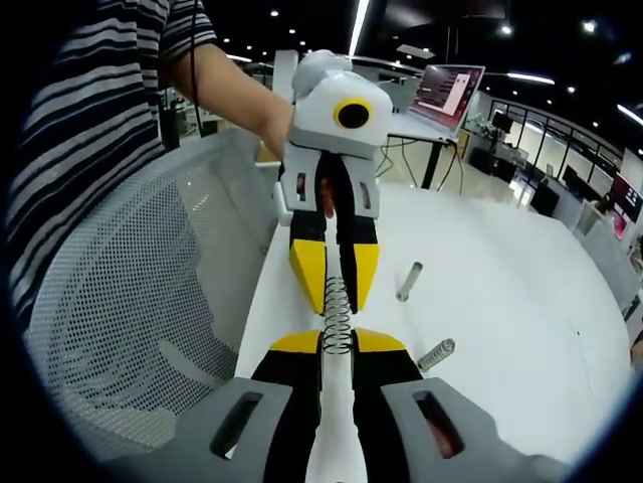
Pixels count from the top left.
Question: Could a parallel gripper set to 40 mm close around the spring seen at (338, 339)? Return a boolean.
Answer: True

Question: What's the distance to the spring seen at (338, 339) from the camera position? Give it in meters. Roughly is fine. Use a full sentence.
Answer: In this image, the depth of the spring seen at (338, 339) is roughly 0.12 m.

